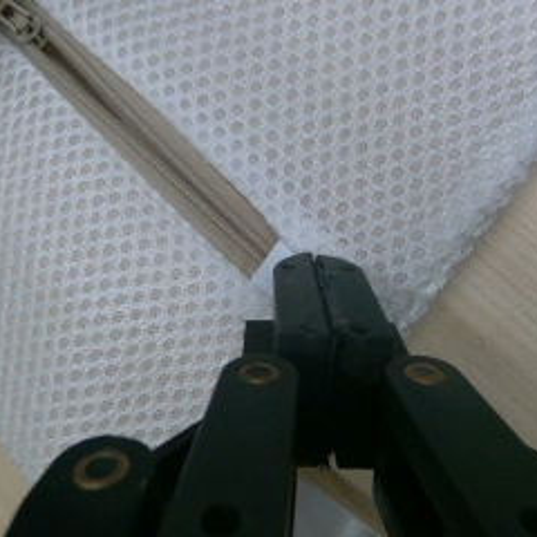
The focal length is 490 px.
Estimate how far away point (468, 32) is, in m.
0.113
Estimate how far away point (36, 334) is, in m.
0.127
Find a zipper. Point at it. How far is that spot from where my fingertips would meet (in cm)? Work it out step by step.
Where the fingertips would meet: pixel (310, 296), depth ~ 11.2 cm
Zipper: pixel (135, 124), depth ~ 12.7 cm
Ahead = object depth - fingertip depth = 12.7 - 11.2 = 1.5 cm
Right of the fingertips ~ -4.5 cm
Down from the fingertips ~ -4.4 cm
Distance = sqrt(ahead**2 + right**2 + down**2) = sqrt(1.5**2 + (-4.5)**2 + (-4.4)**2) = 6.5 cm
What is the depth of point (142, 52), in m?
0.128
